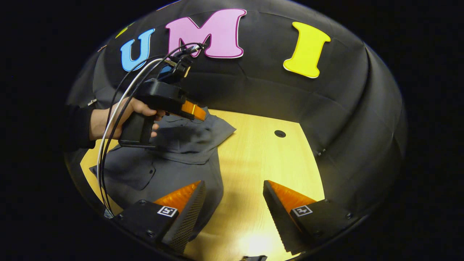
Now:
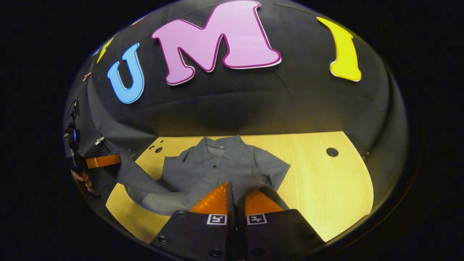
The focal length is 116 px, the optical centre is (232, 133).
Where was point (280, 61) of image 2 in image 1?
[241, 55]
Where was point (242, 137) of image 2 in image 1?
[209, 110]
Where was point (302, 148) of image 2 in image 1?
[254, 124]
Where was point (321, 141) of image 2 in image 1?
[273, 124]
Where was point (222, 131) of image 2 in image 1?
[194, 103]
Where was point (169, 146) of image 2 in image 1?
hidden
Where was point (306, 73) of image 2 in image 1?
[262, 65]
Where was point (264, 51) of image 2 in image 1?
[232, 48]
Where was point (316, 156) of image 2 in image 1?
[264, 132]
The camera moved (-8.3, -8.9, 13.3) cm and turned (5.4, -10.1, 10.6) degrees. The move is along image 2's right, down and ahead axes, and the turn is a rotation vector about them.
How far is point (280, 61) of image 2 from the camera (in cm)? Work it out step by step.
In image 1: (241, 55)
Lens distortion: too large to triangulate
Depth by eye ≈ 23.2 cm
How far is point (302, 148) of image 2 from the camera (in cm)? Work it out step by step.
In image 1: (254, 124)
Lens distortion: too large to triangulate
Depth by eye ≈ 40.0 cm
